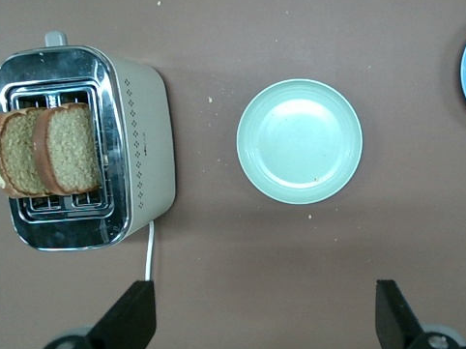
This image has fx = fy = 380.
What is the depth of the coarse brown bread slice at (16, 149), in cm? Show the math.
Physical size ≈ 9.9 cm
Edges: (14, 110), (19, 197)
Apparent size = √((19 − 14)² + (197 − 110)²) = 87 px
Depth = focal length × physical size ÷ apparent size = 380 × 9.9 ÷ 87 = 43.2 cm
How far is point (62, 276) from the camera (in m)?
0.650
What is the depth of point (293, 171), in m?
0.611
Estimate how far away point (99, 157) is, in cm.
44.9
